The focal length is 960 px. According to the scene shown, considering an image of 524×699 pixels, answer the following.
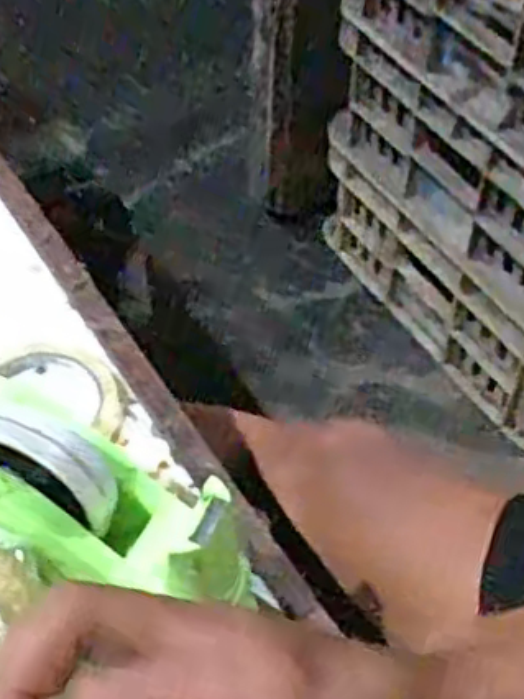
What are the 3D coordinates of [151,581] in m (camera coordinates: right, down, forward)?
(-0.053, 0.112, 0.452)

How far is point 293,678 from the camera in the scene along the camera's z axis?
0.231m

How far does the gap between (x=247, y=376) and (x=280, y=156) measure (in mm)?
257

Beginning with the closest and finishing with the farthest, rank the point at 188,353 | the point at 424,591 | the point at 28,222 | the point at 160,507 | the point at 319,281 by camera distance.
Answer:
the point at 160,507
the point at 424,591
the point at 28,222
the point at 188,353
the point at 319,281

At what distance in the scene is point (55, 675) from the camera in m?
0.231

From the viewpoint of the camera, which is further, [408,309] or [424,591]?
[408,309]

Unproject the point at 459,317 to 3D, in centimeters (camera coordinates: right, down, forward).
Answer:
(18.7, -2.6, 95.9)

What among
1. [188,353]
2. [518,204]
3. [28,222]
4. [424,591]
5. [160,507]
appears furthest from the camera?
[188,353]

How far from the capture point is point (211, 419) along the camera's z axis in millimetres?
733

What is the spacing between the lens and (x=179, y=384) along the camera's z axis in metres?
1.054

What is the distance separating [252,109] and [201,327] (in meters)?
0.255

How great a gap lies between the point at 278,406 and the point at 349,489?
441mm

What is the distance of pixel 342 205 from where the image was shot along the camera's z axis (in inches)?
43.72

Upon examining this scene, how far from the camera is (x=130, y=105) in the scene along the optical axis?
118.1cm

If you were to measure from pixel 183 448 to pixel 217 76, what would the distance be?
0.641m

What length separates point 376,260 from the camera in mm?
1070

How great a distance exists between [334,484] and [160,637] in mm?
370

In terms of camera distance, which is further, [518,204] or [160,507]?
[518,204]

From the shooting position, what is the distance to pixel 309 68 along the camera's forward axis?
1.047 metres

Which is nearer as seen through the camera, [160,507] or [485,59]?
[160,507]

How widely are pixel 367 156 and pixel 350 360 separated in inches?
8.06

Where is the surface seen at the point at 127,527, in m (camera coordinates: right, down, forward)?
(-0.066, 0.088, 0.462)

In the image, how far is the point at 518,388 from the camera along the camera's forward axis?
909mm
